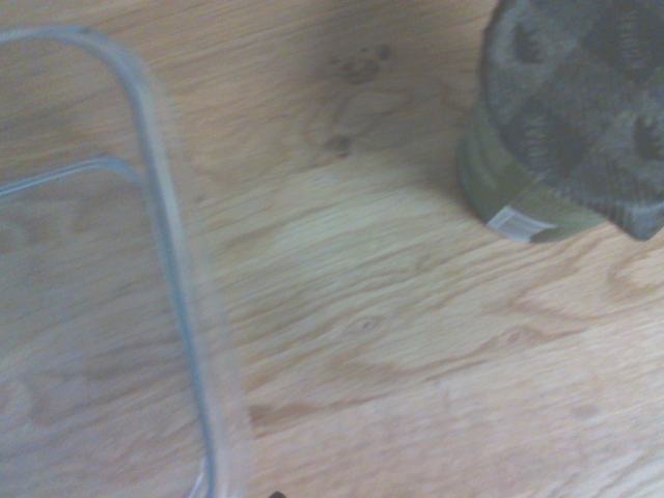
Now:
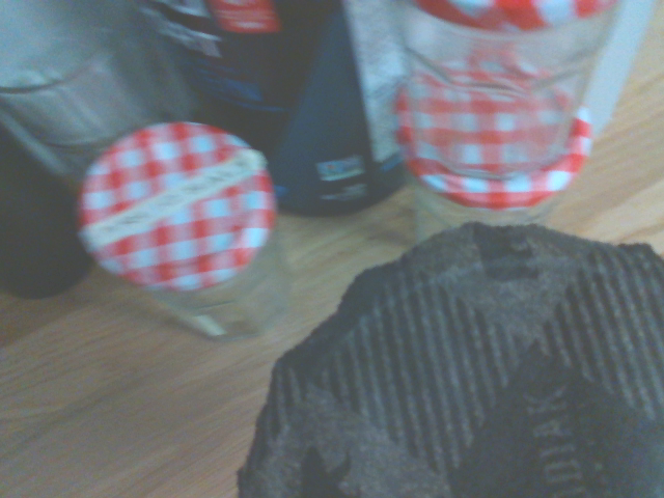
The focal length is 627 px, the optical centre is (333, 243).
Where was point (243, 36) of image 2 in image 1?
out of view
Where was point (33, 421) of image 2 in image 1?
out of view
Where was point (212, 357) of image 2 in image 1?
out of view
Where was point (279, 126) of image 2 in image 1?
out of view
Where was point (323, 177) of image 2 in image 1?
out of view
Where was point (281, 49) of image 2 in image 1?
out of view
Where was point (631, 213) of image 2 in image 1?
out of view
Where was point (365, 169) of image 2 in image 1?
out of view
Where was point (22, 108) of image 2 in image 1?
out of view
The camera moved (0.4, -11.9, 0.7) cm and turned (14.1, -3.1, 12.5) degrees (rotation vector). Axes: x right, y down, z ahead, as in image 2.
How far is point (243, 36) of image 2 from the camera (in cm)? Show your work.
Same point in image 1: out of view, so can't triangulate
Depth ~ 24.0 cm
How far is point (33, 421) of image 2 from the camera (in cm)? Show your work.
Same point in image 1: out of view, so can't triangulate
Depth ~ 32.8 cm
